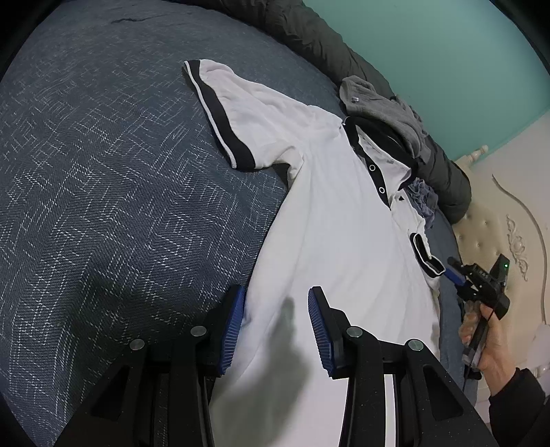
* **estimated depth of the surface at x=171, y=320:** 3.6 inches
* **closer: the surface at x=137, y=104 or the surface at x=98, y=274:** the surface at x=98, y=274
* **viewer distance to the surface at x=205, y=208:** 4.9 inches
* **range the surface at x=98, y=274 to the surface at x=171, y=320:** 1.7 inches
